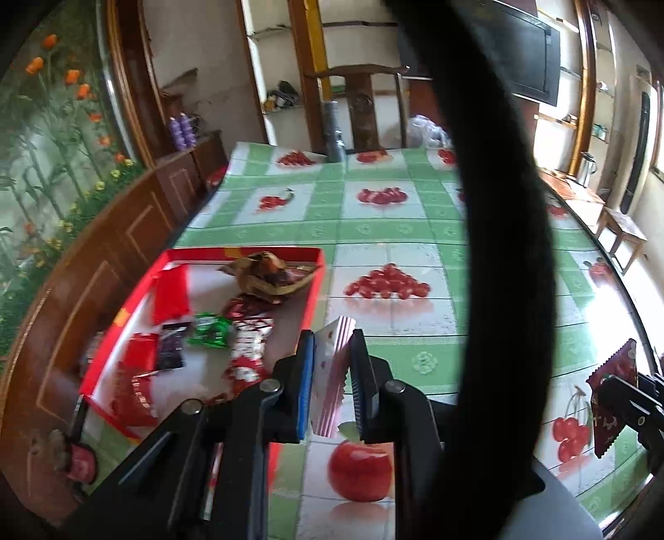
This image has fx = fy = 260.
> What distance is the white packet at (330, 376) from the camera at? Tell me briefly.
The camera is separated from the white packet at (330, 376) by 104 millimeters.
